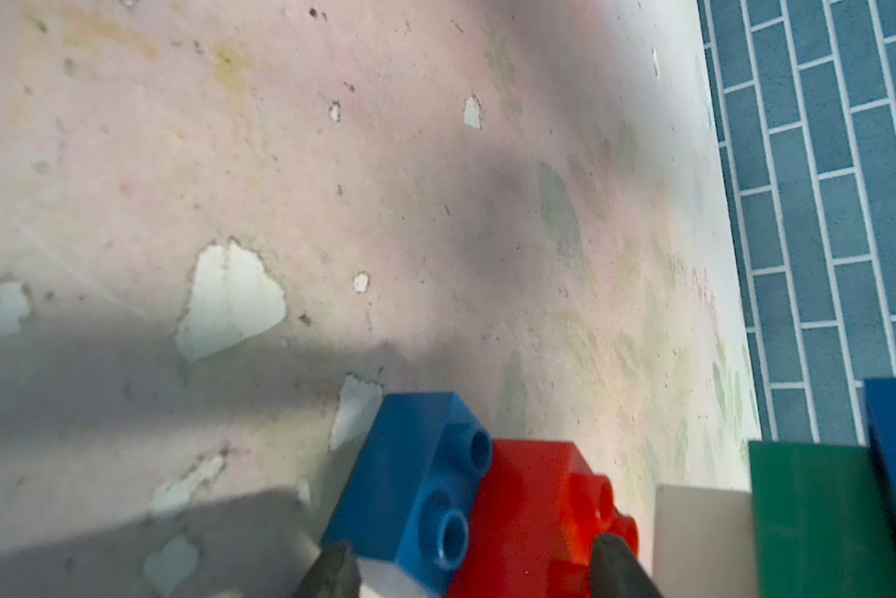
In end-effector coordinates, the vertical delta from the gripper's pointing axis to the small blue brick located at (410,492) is 0.8 centimeters up.
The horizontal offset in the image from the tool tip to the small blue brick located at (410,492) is 1.1 centimeters to the left.
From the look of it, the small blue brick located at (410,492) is 9.5 centimeters from the camera.
